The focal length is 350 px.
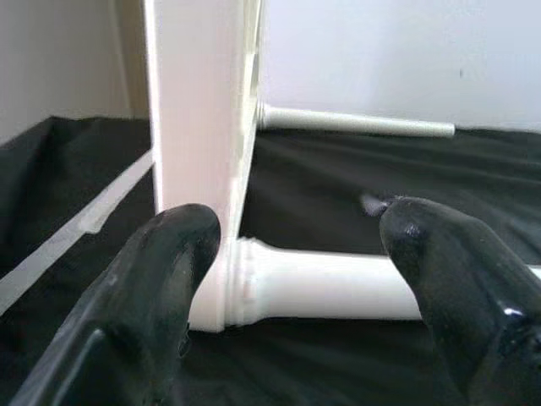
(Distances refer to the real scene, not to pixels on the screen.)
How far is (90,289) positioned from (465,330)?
0.071 meters

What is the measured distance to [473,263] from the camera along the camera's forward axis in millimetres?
65

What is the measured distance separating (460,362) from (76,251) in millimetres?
265

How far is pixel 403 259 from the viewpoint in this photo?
0.287 feet

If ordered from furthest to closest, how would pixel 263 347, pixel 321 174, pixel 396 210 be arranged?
pixel 321 174 → pixel 263 347 → pixel 396 210

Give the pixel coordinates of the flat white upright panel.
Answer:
(199,127)

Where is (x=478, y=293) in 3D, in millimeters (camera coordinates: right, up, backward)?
(37, -17, -63)

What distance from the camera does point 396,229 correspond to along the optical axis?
0.297 feet

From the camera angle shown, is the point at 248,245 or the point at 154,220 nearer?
the point at 154,220

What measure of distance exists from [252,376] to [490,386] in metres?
0.130

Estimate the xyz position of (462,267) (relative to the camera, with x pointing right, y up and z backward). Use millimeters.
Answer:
(37, -13, -67)

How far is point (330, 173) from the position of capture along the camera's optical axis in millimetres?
453

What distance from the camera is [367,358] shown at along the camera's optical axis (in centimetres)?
18.0

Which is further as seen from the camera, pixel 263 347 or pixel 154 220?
pixel 263 347

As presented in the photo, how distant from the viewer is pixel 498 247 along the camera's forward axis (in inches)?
2.60

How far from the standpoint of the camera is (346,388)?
0.540ft

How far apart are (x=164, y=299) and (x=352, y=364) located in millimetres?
144

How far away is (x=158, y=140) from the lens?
0.155 m
